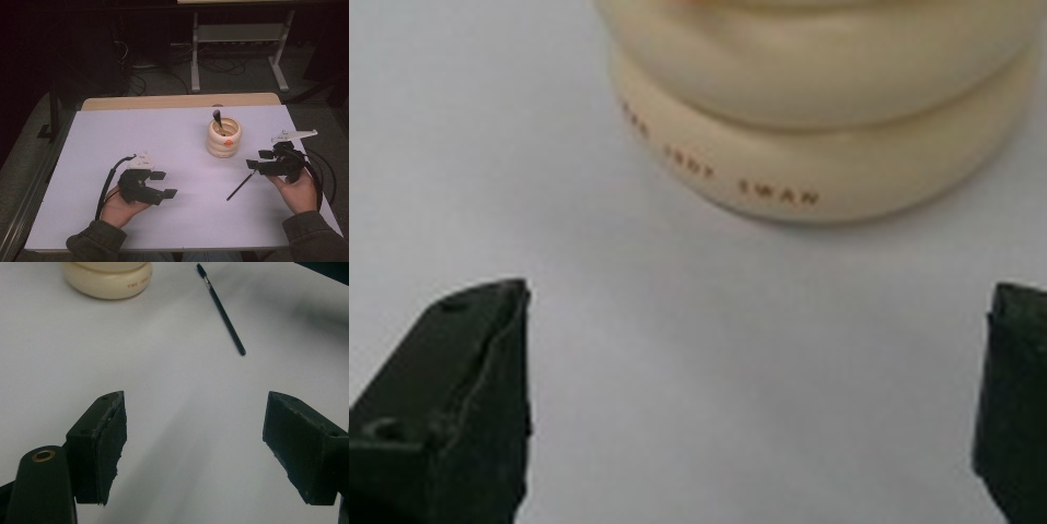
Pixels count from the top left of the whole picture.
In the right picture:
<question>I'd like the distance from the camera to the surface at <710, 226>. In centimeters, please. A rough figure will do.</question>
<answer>22cm</answer>
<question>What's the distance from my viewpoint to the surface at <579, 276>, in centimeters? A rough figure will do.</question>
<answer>22cm</answer>
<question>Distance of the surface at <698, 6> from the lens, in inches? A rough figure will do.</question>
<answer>7in</answer>
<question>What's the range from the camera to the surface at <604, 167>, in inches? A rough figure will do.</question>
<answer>9in</answer>
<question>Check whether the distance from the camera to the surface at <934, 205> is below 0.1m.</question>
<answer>no</answer>
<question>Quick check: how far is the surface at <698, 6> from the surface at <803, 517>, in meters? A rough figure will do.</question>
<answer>0.10m</answer>
